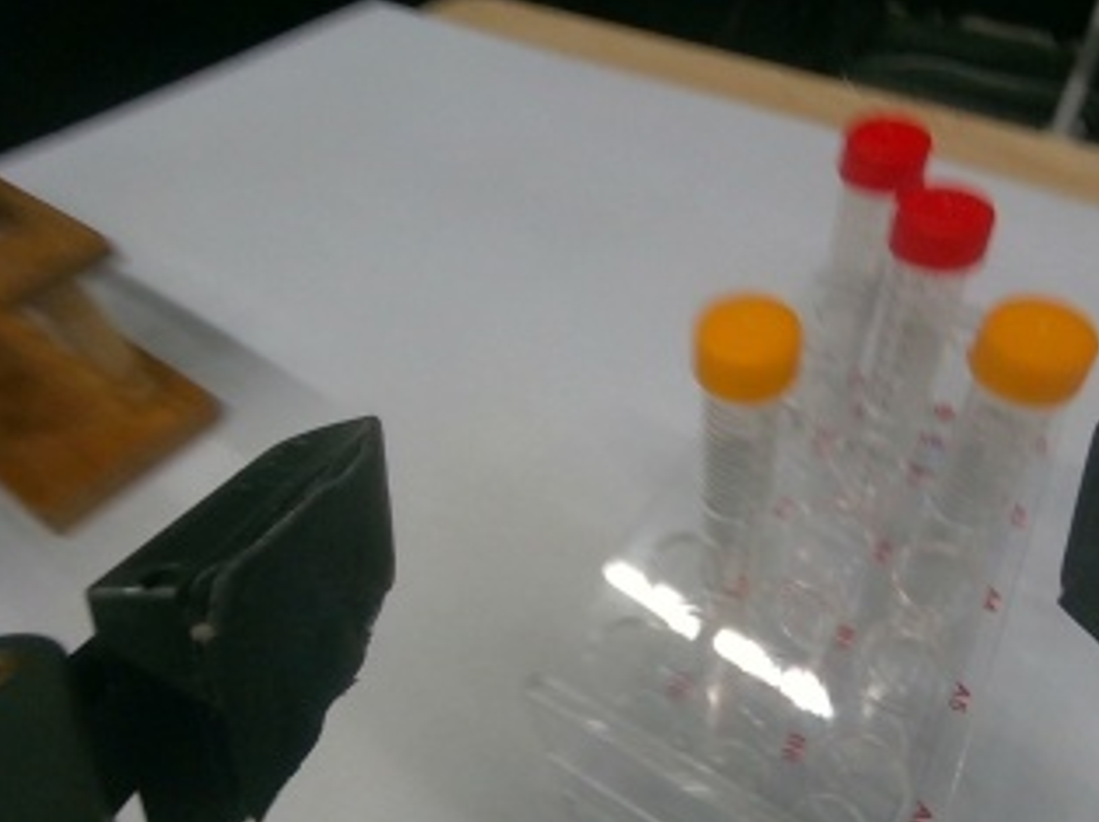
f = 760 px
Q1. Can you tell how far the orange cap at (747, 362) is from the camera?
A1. 140 millimeters

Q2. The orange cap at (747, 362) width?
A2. 19 millimeters

